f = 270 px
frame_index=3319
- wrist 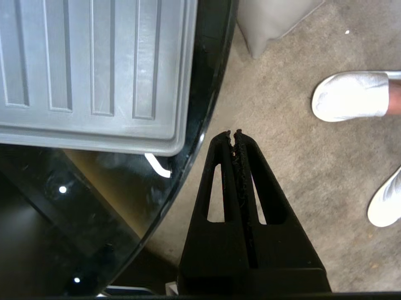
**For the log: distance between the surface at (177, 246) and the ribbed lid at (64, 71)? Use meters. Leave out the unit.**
0.629

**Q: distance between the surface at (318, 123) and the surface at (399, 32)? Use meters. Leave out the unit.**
0.265

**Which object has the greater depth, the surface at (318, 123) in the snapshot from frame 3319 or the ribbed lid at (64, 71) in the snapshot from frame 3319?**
surface at (318, 123) in the snapshot from frame 3319

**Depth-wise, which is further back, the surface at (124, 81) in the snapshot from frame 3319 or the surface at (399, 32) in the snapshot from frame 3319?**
surface at (399, 32) in the snapshot from frame 3319

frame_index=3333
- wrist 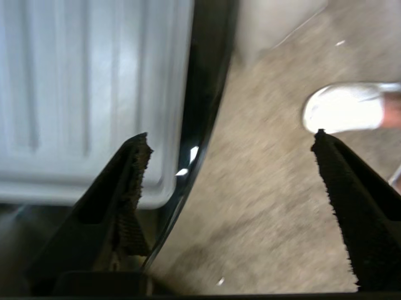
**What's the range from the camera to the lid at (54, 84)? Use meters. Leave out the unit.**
0.169

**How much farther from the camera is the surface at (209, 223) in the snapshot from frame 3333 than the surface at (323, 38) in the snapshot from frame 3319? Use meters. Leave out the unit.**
0.089

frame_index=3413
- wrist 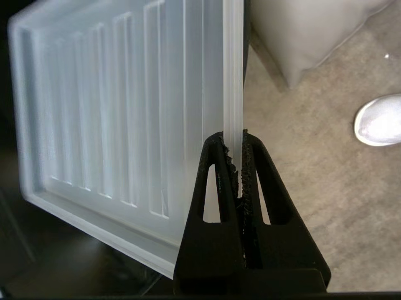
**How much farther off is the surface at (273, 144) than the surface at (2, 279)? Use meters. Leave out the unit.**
0.311

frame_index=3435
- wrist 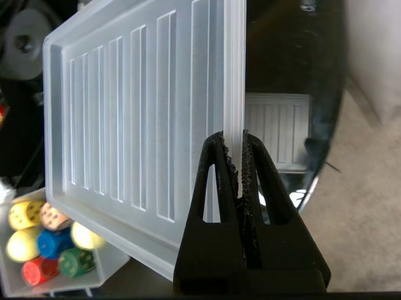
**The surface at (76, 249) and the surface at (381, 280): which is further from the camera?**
surface at (381, 280)

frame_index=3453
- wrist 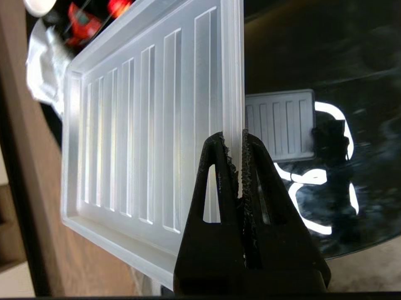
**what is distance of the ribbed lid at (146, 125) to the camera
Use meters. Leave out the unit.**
0.207

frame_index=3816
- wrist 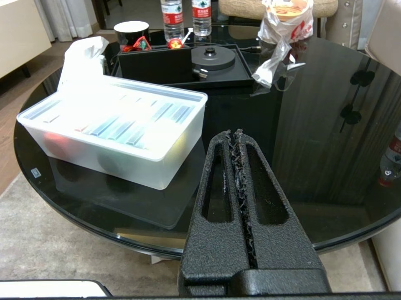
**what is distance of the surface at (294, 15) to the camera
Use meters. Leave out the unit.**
0.785

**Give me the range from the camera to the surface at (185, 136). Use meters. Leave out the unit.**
0.417

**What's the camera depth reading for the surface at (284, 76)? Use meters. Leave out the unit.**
0.668

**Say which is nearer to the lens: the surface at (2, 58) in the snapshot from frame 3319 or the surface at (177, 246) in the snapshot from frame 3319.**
surface at (2, 58) in the snapshot from frame 3319

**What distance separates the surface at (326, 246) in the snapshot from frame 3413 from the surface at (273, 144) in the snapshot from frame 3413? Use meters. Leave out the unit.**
0.300

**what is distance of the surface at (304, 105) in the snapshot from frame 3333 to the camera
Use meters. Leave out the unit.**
0.609

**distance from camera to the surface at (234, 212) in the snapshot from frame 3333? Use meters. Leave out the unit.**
0.679

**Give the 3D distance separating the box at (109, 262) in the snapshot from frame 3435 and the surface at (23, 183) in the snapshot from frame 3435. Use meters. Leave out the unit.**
0.296

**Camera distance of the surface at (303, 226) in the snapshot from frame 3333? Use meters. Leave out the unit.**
0.711

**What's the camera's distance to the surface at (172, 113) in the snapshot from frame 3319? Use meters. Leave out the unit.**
0.222

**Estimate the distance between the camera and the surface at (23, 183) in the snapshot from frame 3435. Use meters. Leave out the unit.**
0.588

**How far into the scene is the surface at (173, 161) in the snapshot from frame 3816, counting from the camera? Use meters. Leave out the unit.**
0.404

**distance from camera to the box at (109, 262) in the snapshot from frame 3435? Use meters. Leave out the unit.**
0.448

